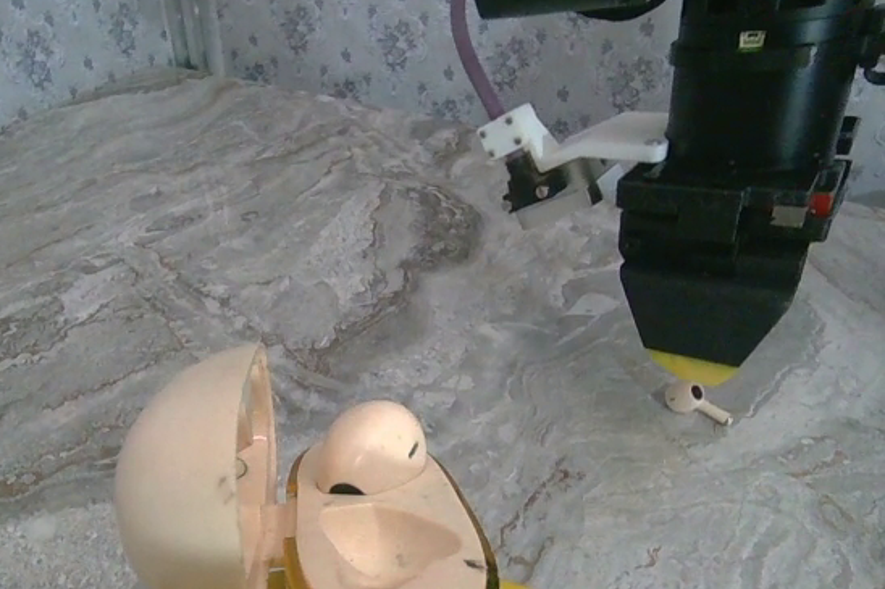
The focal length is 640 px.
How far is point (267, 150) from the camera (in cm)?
51.4
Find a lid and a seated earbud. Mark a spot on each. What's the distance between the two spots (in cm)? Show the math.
Lid: at (194, 501), depth ≈ 5.8 cm
Seated earbud: at (373, 447), depth ≈ 7.3 cm
Gap across the image ≈ 1.7 cm
Depth gap = 7.3 − 5.8 = 1.5 cm
Distance = √(gap across the image² + depth gap²) = √(1.7² + 1.5²) = 2.3 cm
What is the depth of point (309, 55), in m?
0.644
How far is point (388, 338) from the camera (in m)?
0.345
